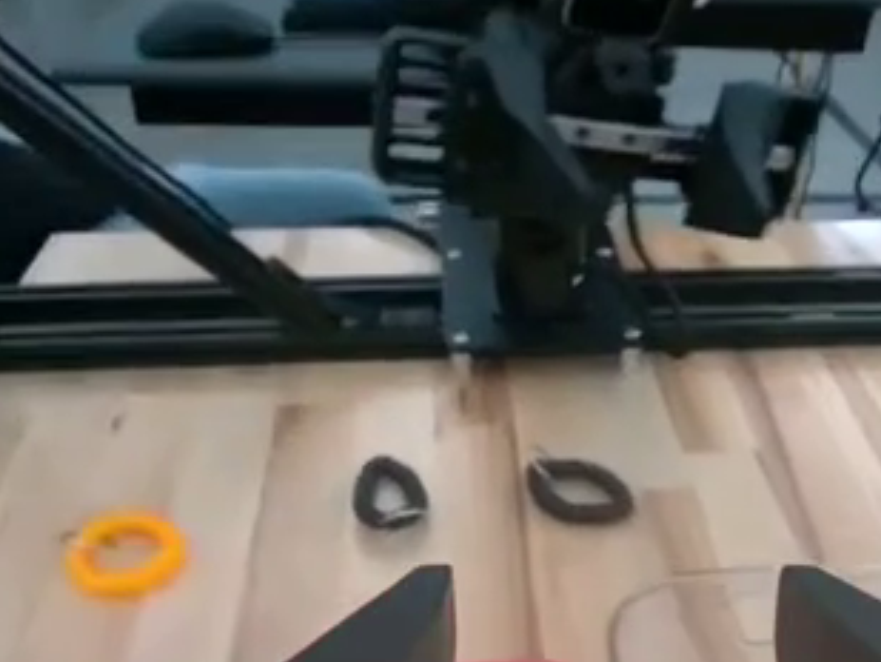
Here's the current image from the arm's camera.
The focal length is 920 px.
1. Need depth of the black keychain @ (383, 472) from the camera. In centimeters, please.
49.8 centimeters
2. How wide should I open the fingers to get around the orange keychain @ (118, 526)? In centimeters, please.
5.7 centimeters
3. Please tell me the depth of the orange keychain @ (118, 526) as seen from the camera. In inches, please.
18.2 inches
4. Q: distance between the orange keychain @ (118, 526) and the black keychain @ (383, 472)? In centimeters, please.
13.5 centimeters
